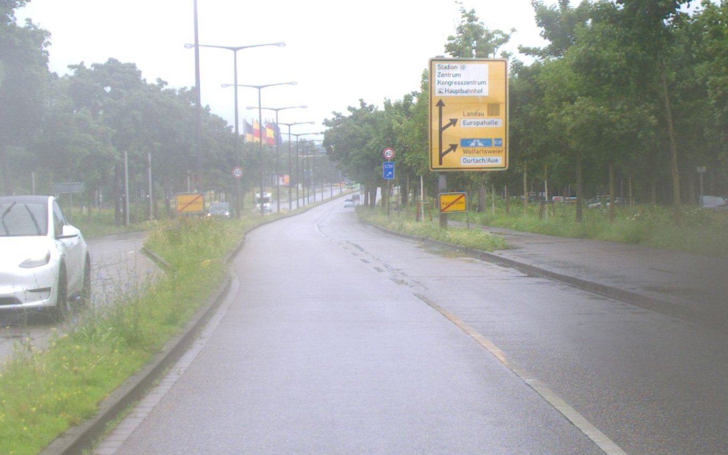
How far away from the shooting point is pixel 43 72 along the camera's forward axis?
234 ft

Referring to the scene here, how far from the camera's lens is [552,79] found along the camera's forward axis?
7124 centimetres

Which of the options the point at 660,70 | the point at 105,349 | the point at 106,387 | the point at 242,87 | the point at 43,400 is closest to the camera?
the point at 43,400

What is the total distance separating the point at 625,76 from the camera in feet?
167

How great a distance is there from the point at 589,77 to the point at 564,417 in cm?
4775

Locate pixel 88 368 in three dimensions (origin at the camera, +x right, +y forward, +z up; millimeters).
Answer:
(-2093, 13937, -1062)

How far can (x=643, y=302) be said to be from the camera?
26.8 metres

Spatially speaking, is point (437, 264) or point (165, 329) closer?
point (165, 329)

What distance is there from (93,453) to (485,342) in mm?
9203

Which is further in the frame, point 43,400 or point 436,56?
point 436,56

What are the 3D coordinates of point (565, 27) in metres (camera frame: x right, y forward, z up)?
(7.70, 70.13, 7.60)

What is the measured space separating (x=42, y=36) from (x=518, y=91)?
17.9 metres

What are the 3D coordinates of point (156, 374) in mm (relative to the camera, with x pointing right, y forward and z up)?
(-1633, 14414, -1148)

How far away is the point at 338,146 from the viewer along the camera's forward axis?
69793 millimetres

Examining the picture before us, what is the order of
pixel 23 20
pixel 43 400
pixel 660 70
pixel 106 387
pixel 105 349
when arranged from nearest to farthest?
1. pixel 43 400
2. pixel 106 387
3. pixel 105 349
4. pixel 660 70
5. pixel 23 20

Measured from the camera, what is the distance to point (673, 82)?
2037 inches

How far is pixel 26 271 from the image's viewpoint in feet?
73.1

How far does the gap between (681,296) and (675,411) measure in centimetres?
1260

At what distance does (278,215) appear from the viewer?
6330 centimetres

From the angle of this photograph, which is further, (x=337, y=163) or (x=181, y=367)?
(x=337, y=163)

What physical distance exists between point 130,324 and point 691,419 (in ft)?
17.6

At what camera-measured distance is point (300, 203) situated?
6309 cm

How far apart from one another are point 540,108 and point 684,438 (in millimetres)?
60014
